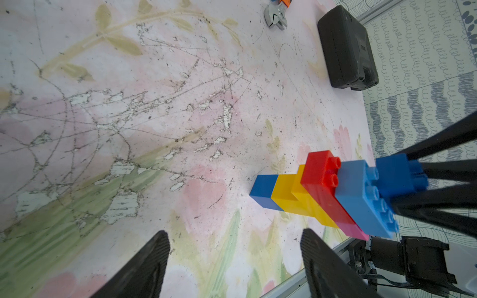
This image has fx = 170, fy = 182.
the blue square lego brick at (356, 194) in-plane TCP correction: 8.8 cm right and 0.3 cm up
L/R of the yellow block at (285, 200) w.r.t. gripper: right
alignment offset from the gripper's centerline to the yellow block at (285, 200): 5.6 cm right and 4.7 cm down
